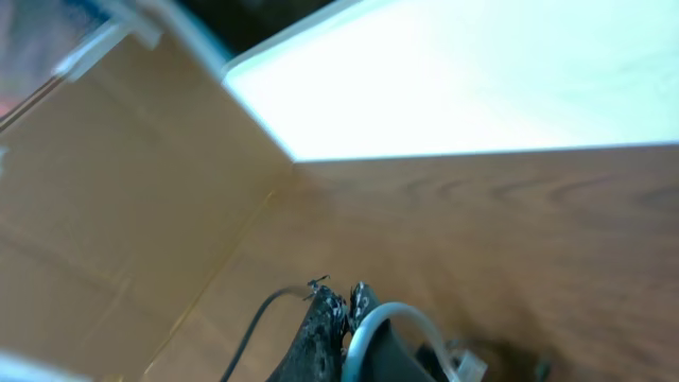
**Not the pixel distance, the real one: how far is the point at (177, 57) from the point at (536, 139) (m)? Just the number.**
0.901

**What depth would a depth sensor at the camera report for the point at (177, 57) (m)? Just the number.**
0.939

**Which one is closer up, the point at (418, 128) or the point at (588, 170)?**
point at (588, 170)

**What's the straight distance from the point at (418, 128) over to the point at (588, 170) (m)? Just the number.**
0.331

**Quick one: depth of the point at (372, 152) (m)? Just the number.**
0.944

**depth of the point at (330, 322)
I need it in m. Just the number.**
0.076

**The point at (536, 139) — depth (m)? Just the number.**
0.617

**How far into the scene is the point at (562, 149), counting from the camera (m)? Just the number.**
0.602

